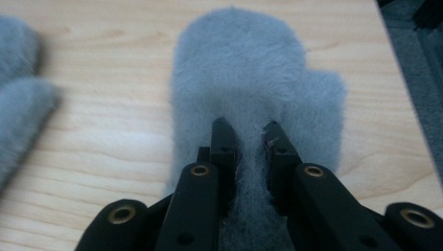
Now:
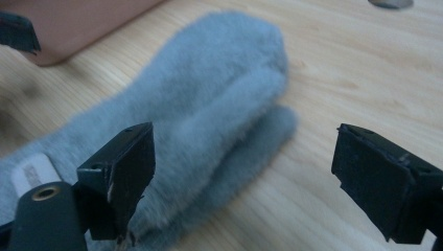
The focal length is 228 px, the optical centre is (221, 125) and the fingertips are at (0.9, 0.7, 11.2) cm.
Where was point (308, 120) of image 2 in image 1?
[78, 83]
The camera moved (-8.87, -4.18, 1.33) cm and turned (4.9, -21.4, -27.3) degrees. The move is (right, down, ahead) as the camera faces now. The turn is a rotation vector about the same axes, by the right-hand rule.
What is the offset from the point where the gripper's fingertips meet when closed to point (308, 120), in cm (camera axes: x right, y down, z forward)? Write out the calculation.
In image 1: (78, 83)
Lens distortion: small
Corrected for the turn = (78, 83) rotated by (-4.9, 21.4, 27.3) degrees = (201, 72)
Disparity in x = 201 − 308 = -107 px
Pixels from centre = 201 − 221 = -20 px
Depth = (focal length × move right − pixels from centre × move ahead) / disparity = (228 × (-8.87) − (-20) × 1.33) / (-107) = (-2022.36 − (-26.6)) / (-107) = -1995.76 / (-107) = 18.7 cm
Right of the camera = (x − centre x) × depth / focal length = (308 − 221) × 18.7 / 228 = 7.1 cm
Down from the camera = (y − centre y) × depth / focal length = (120 − 125) × 18.7 / 228 = -0.4 cm
From the fingertips = (right, down, depth) − fingertips = (7.1, -0.4, 18.7) − (0.9, 0.7, 11.2) = (6.2, -1.1, 7.5) cm
Between the fingers? no
